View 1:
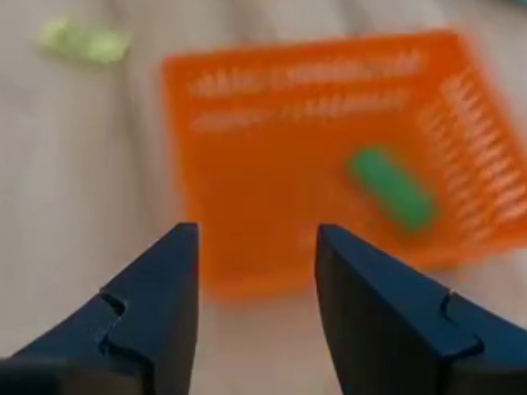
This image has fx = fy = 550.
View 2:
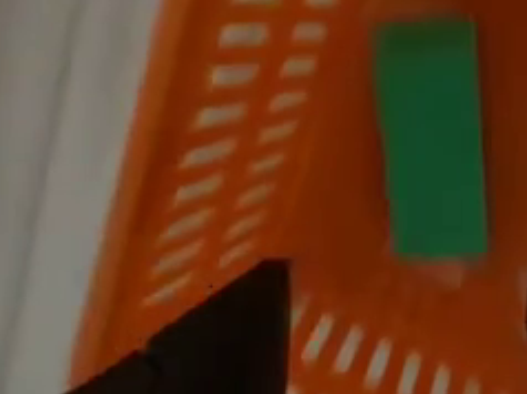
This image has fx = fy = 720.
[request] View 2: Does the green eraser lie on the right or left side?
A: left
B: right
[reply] B
